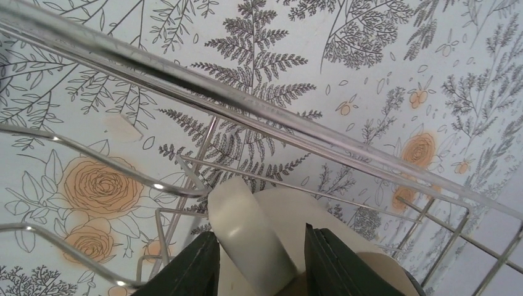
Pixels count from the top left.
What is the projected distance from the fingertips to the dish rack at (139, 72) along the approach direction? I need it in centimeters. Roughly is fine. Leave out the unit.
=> 6
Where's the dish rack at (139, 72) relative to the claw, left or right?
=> left
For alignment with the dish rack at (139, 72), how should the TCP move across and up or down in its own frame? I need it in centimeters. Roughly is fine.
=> left: 7, up: 5
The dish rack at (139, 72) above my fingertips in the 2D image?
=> yes
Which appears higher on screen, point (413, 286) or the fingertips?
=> the fingertips
